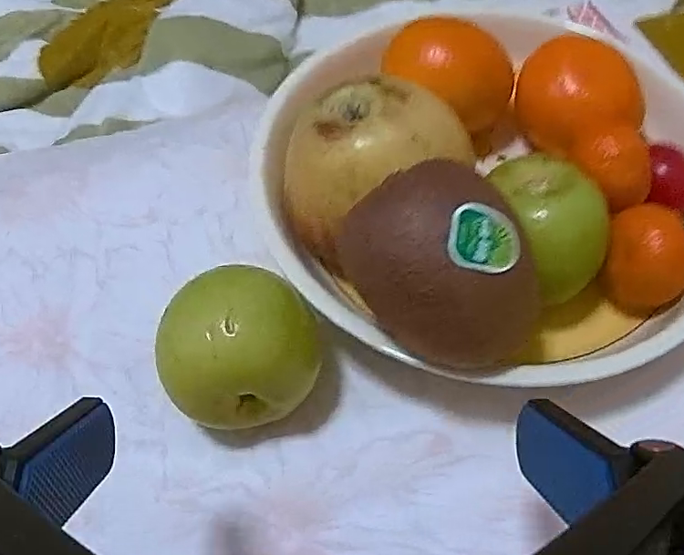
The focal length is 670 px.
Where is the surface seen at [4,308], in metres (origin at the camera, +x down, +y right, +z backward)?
(0.015, -0.145, -0.269)

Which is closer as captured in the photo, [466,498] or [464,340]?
[464,340]

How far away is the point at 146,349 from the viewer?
254mm

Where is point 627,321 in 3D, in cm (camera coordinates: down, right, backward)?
(1.7, 10.7, -23.9)

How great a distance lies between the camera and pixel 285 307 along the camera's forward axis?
0.212 metres

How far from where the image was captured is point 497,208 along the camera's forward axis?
0.191 m

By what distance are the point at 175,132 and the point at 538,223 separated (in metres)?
0.196

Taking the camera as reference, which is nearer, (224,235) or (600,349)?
(600,349)

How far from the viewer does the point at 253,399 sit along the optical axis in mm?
212

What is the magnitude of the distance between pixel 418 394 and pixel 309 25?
55.7 cm

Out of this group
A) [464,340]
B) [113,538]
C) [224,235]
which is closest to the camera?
[464,340]

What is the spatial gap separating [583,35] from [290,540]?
0.844 ft

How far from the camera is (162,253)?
28.0 centimetres

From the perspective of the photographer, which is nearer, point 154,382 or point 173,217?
point 154,382

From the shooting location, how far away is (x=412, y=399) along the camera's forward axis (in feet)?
0.775

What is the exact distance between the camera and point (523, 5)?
66.9 cm

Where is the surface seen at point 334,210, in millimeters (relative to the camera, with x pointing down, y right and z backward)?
(-22, -3, -227)

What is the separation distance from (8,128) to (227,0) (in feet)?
0.854

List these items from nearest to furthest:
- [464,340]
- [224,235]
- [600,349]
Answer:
[464,340]
[600,349]
[224,235]

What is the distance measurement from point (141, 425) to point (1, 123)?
0.524 metres

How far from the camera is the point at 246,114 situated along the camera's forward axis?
13.19 inches

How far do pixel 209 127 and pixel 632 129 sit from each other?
0.200 meters

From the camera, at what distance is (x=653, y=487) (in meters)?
0.081
